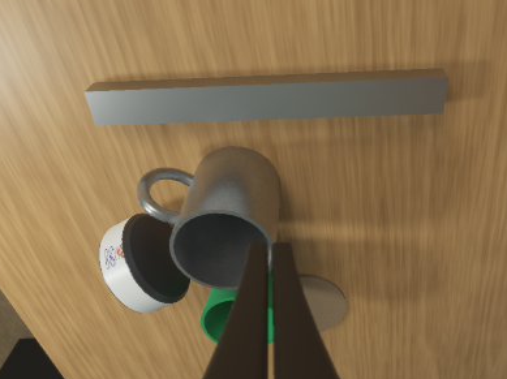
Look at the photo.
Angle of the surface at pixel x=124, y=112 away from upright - 90 deg
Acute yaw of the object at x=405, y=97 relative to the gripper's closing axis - 4 deg
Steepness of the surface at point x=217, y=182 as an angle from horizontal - 90 deg
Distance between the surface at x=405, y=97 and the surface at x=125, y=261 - 24.9 centimeters
